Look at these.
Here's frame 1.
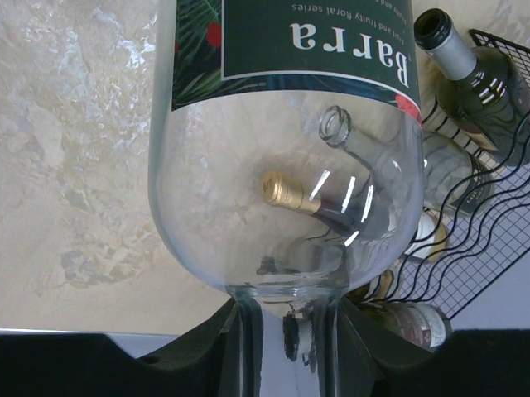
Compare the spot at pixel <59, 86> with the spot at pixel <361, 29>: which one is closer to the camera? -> the spot at pixel <361, 29>
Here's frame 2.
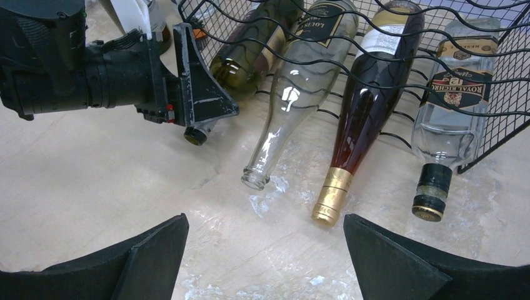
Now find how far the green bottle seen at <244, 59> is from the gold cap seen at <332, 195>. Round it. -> 21 cm
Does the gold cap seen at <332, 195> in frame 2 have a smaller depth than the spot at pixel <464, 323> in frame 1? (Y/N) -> Y
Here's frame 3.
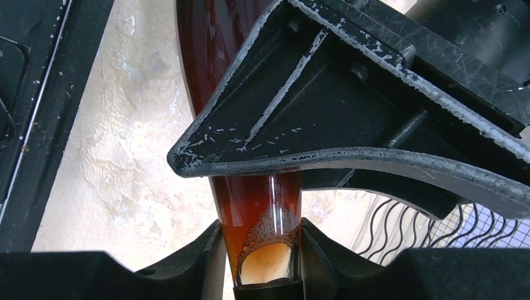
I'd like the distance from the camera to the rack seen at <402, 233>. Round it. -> 50 cm
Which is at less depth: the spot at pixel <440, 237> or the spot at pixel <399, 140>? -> the spot at pixel <399, 140>
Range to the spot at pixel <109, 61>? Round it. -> 23 cm
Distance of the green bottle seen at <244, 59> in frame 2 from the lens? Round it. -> 36 cm
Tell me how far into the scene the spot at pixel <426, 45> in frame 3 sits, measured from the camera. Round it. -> 9 cm
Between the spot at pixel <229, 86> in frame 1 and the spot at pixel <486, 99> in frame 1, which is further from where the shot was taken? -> the spot at pixel <486, 99> in frame 1
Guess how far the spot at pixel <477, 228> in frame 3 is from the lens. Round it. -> 57 cm
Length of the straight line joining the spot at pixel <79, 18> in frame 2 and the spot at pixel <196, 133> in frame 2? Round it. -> 17 cm
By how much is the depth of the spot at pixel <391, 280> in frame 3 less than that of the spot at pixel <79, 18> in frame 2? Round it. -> 15 cm
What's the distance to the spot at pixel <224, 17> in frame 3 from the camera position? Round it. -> 10 cm
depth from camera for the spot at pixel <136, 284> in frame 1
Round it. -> 41 cm
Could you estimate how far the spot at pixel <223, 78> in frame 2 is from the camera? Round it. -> 36 cm
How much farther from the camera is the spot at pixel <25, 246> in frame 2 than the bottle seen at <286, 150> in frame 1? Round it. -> 27 cm
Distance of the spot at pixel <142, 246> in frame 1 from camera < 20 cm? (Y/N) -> N
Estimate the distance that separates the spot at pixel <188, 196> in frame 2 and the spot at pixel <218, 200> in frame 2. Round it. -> 4 cm
